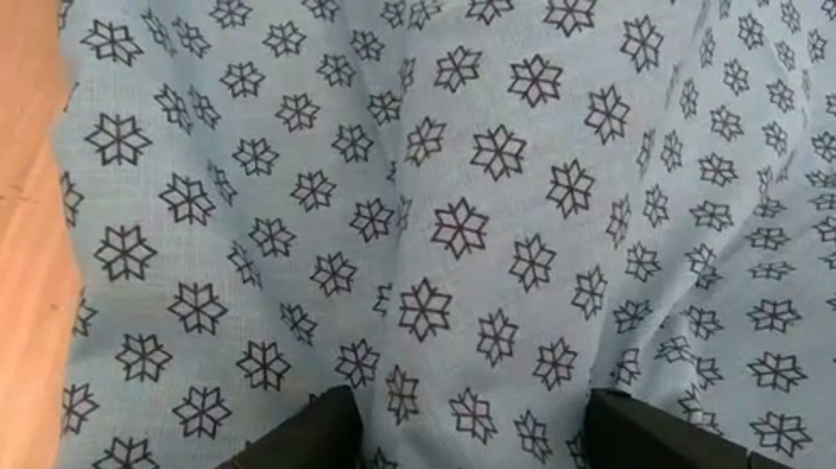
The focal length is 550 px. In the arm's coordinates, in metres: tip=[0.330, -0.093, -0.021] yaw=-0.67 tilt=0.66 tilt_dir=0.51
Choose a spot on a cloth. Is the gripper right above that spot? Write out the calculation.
Cloth: at (510, 253)
Spot straight below the gripper: (463, 404)
Error right in the picture ~ 0.003 m
Error up in the picture ~ 0.025 m
Picture right, in the arm's axes = (cos(yaw), sin(yaw)) = (cos(-0.67), sin(-0.67)) = (0.784, -0.621)
Picture up, in the arm's axes = (-sin(yaw), cos(yaw)) = (0.621, 0.784)
Move = error right * picture right + error up * picture up = 0.003 * (0.784, -0.621) + 0.025 * (0.621, 0.784) = (0.018, 0.018) m
New position = tip + move = (0.330, -0.093) + (0.018, 0.018) = (0.348, -0.075) m
Distance to move = sqrt(0.018**2 + 0.018**2) = 0.025 m
Lined up (within 0.02 m)? 0.025 >= 0.02, so no
